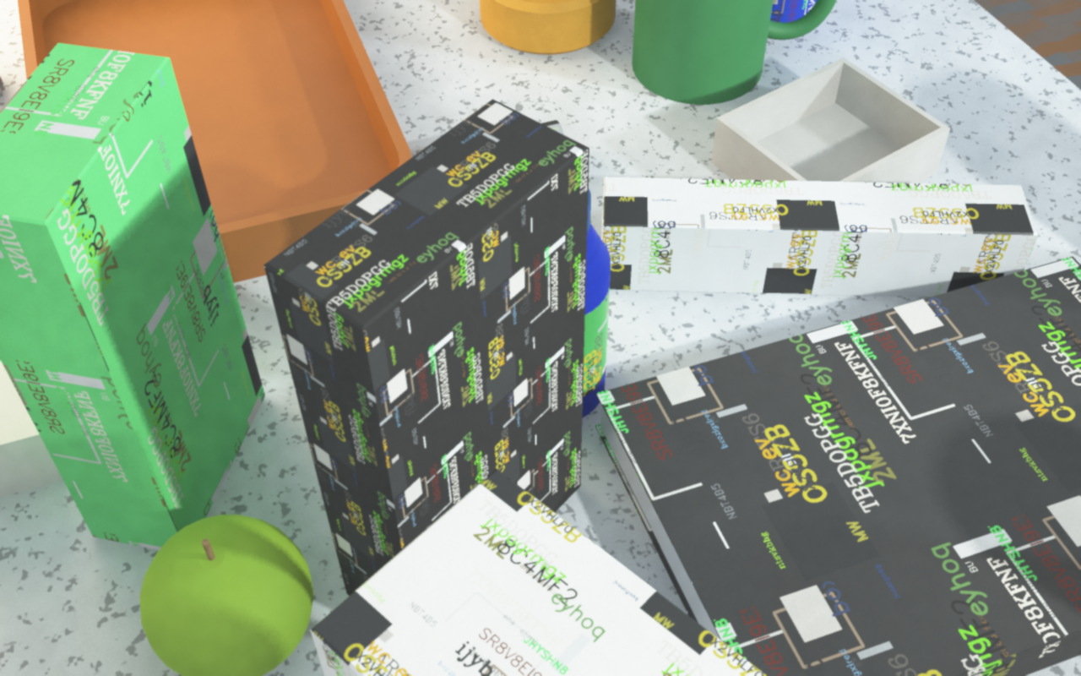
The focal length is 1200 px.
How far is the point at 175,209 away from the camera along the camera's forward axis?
0.430 metres

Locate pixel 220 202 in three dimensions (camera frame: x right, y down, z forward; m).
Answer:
(-0.167, -0.071, 0.628)

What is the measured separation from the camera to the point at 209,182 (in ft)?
2.096

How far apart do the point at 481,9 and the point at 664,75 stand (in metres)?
0.126

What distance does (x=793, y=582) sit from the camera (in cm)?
45.1

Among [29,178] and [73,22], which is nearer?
[29,178]

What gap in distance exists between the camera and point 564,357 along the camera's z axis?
1.421 feet

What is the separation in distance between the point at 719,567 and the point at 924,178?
28.5cm

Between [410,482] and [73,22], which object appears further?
[73,22]

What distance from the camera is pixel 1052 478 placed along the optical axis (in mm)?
481

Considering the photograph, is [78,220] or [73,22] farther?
[73,22]

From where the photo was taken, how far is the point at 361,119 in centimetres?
67.4

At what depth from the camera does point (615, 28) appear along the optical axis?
737 mm

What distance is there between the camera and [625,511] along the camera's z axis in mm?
500

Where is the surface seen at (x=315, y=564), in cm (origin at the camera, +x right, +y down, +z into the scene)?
(-9.1, 9.2, 48.5)

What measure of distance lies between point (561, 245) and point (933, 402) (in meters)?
0.207

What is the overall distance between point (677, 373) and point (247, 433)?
19.1cm

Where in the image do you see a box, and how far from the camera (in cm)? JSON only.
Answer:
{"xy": [120, 294], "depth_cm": 40.1}
